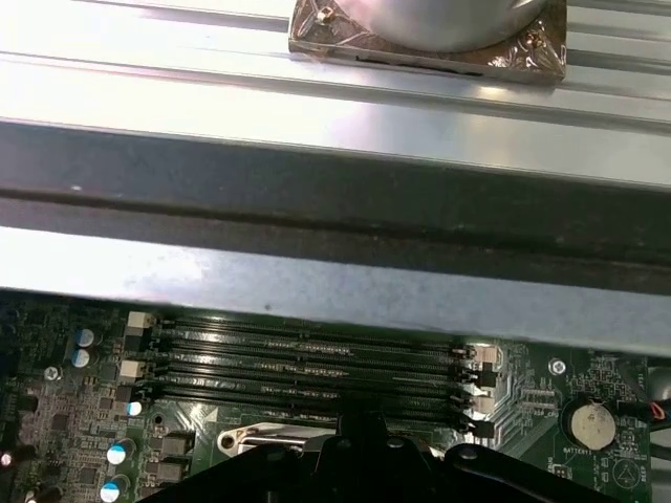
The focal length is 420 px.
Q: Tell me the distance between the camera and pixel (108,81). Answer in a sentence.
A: It's about 0.231 meters away.
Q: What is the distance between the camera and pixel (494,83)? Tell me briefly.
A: Estimated at 0.238 meters.
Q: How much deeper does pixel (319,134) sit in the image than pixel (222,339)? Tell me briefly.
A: Around 0.042 meters deeper.
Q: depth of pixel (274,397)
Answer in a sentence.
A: It's about 0.184 meters away.
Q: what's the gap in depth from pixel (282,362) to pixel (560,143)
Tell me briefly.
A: Close to 0.045 meters.
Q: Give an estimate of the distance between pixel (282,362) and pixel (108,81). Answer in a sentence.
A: My estimate is 0.184 meters.
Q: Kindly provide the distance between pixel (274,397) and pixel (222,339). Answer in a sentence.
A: It's about 0.035 meters.
